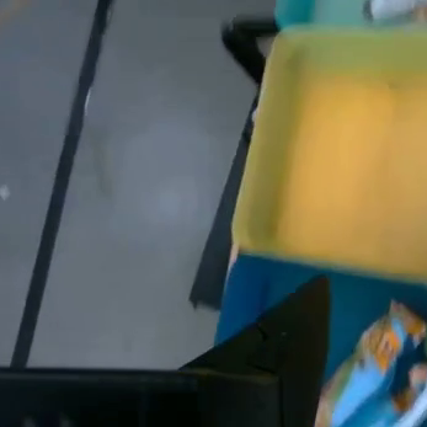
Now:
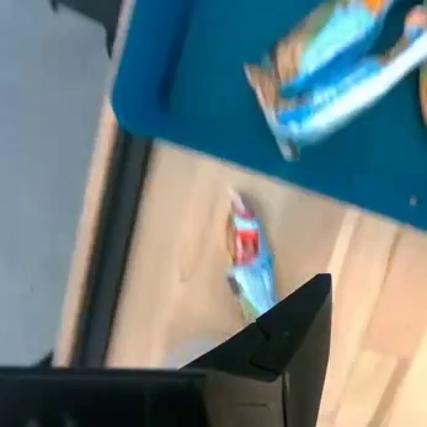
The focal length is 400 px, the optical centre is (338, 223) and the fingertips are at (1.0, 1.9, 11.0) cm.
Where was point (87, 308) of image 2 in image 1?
out of view
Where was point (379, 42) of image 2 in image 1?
[395, 384]
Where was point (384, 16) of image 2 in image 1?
[393, 368]
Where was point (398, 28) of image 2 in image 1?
[406, 379]
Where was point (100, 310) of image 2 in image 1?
out of view
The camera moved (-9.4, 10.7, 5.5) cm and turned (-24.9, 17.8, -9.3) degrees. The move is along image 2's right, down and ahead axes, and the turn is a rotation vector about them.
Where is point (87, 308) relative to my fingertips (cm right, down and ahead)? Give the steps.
In image 1: out of view, so can't triangulate
Estimated depth ≈ 28.5 cm
Right of the camera ≈ -18.1 cm
Down from the camera ≈ 6.1 cm
From the fingertips = (right, down, depth) - fingertips = (-18.1, 6.1, 28.5) - (1.0, 1.9, 11.0) = (-19.1, 4.2, 17.5) cm
Is that point where the fingertips would close? no
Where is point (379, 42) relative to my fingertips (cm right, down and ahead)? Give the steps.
In image 1: (395, 384)
Lens distortion: small
Without the rotation = (395, 384) rotated by (24.9, -17.8, 9.3) degrees = (257, 199)
Disparity in y = 199 - 42 = 157 px
Pixels from centre = 199 - 223 = -24 px
Depth = (focal length × move down - pixels from centre × move ahead) / disparity = (400 × 10.7 - (-24) × 5.5) / 157 = (4280 - (-132)) / 157 = 4412 / 157 = 28.1 cm
Right of the camera = (x - centre x) × depth / focal length = (379 - 338) × 28.1 / 400 = 2.9 cm
Down from the camera = (y - centre y) × depth / focal length = (42 - 223) × 28.1 / 400 = -12.7 cm
From the fingertips = (right, down, depth) - fingertips = (2.9, -12.7, 28.1) - (1.0, 1.9, 11.0) = (1.9, -14.6, 17.1) cm
Is that point where the fingertips would close? no
